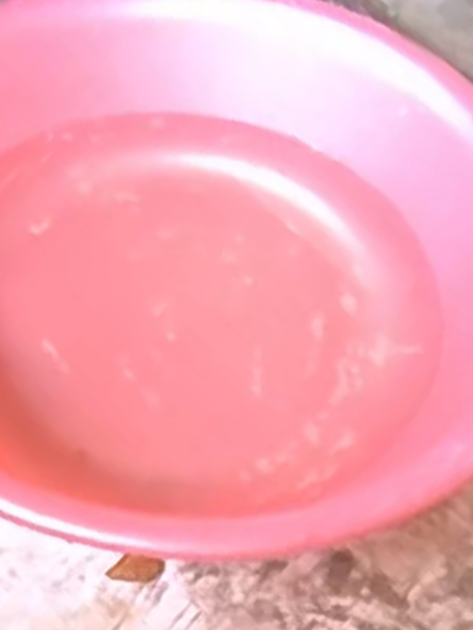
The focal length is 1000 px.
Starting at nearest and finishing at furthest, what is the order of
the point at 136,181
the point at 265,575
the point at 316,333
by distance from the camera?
the point at 265,575 < the point at 316,333 < the point at 136,181

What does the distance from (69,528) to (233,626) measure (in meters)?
0.142

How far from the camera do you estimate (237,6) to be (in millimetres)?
680

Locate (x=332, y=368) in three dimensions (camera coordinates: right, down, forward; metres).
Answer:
(0.058, 0.033, 0.617)

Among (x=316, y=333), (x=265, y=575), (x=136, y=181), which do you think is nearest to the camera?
(x=265, y=575)

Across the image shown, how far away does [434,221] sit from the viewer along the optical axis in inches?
25.02

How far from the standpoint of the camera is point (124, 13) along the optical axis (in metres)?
0.678

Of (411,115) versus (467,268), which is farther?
(411,115)

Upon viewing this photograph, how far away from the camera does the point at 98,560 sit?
537 mm

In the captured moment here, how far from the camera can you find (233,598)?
0.533 m

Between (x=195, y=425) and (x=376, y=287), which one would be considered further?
(x=376, y=287)

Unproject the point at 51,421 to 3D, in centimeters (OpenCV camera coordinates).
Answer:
(-10.7, 6.1, 56.8)

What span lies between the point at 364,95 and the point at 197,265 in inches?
6.02

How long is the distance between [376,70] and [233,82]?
0.098 meters

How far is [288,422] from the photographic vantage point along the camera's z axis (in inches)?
23.28

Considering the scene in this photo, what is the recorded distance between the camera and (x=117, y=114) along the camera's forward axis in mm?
707

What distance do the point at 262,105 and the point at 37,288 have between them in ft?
0.669

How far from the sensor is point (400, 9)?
84.3 centimetres

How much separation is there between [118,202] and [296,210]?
12.1 cm

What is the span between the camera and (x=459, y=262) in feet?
1.989

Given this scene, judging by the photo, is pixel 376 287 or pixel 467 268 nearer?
pixel 467 268

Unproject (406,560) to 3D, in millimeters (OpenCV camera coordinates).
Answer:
(95, 138, 560)

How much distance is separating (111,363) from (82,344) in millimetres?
23
